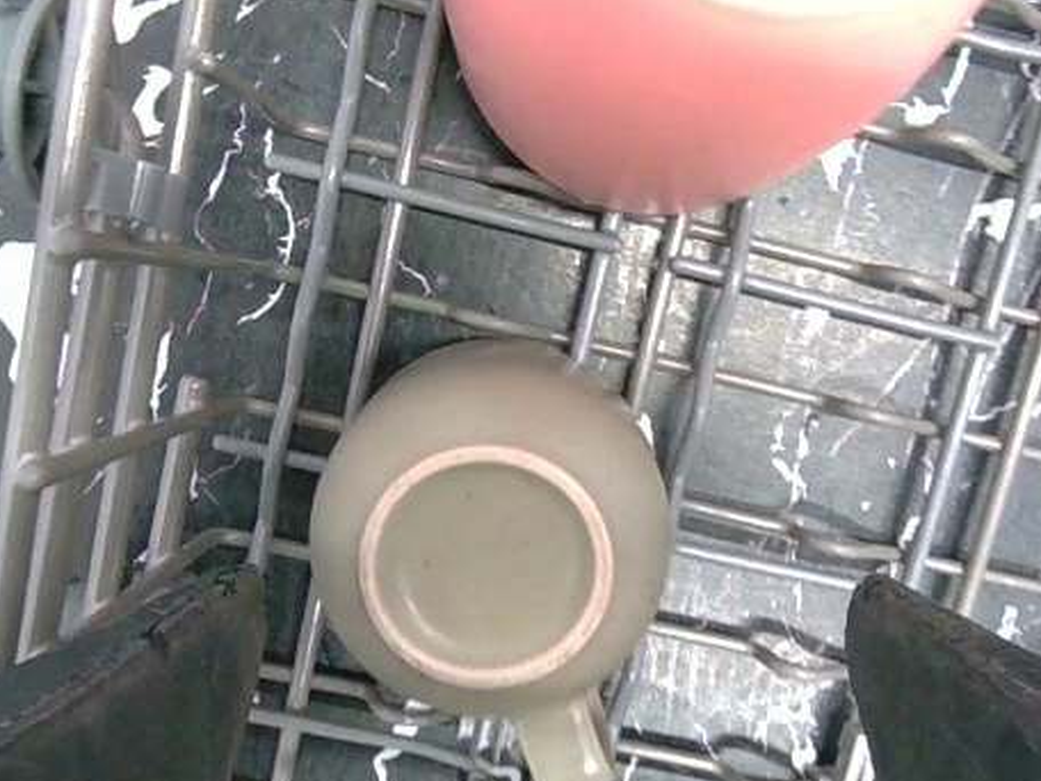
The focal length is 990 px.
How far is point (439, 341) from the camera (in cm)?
21.0
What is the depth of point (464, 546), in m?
0.153
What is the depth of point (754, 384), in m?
0.214
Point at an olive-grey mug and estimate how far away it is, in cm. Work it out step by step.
Location: (489, 537)
Opposite edges: (411, 699), (627, 401)
Size in the image = √((627 − 411)² + (699 − 401)²) = 368 px
Real size ≈ 6.2 cm
Depth = focal length × real size / size in the image = 990 × 6.2 / 368 = 16.7 cm
